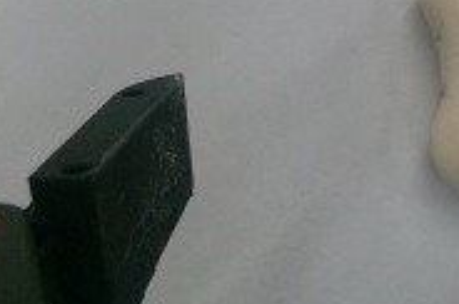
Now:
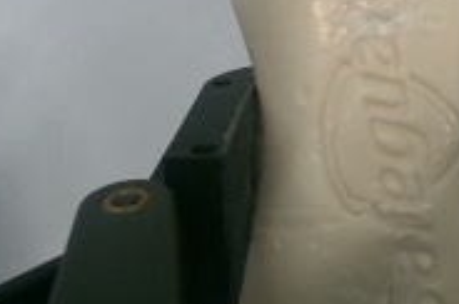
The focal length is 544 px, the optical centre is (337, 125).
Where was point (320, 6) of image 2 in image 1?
moved
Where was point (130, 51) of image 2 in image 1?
out of view
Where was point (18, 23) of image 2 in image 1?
out of view
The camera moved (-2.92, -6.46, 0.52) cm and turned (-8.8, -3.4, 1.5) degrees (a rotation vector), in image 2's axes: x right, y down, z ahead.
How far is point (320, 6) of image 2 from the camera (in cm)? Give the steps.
In image 1: it moved, so can't triangulate
Depth by eye ≈ 9.0 cm
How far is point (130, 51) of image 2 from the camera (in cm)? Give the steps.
In image 1: out of view, so can't triangulate
Depth by eye ≈ 19.5 cm
